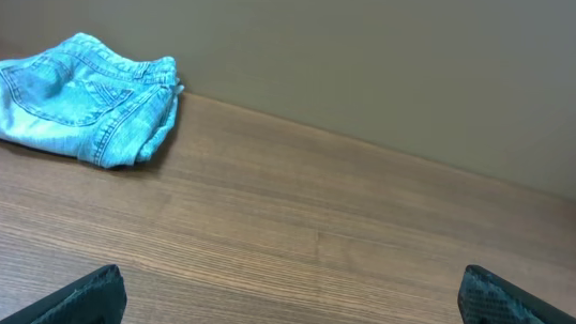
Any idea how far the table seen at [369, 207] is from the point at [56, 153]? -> 37.1 cm.
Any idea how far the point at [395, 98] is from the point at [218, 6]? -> 32.1 cm.
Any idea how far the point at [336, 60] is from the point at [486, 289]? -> 51.5 cm.
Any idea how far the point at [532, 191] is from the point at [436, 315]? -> 48.7 cm.
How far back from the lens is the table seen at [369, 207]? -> 45.7 cm.
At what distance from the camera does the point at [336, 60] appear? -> 55.8 cm.
